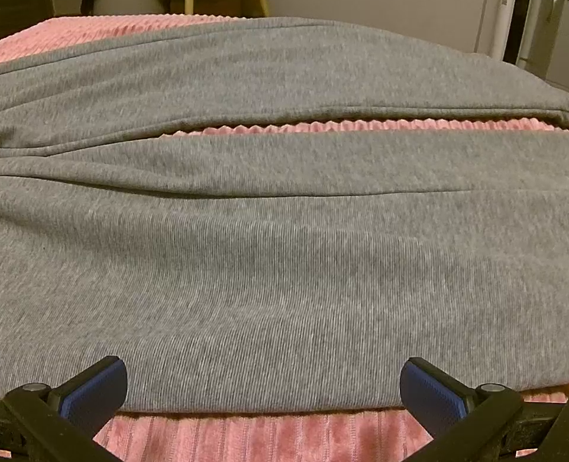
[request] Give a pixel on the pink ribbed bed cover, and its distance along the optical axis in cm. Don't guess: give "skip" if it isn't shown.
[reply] (x=256, y=443), 18.6 cm
